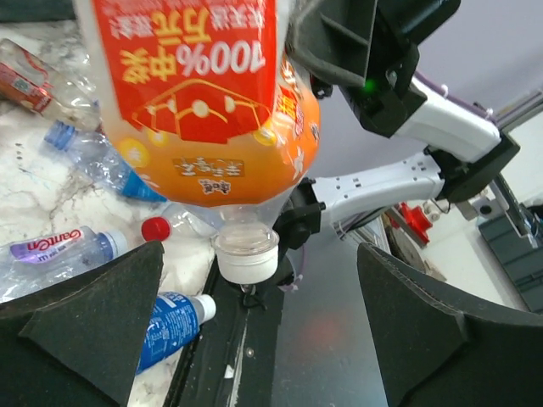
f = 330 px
**If you push the blue cap at (61, 133) sideways from its right side, as seen from the camera, does it move away from the gripper or toward the gripper?**
Away from the gripper.

**To set a cup down right next to the blue cap at (61, 133), which side of the image should it go on, left or right?**
Left.

